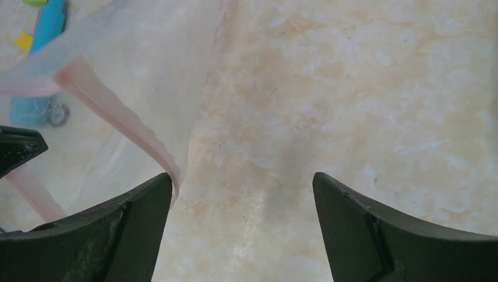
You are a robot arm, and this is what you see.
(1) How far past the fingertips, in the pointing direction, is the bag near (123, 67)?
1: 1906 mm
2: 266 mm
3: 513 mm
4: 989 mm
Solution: 2
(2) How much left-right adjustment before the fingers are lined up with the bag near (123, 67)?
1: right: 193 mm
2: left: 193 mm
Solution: 2
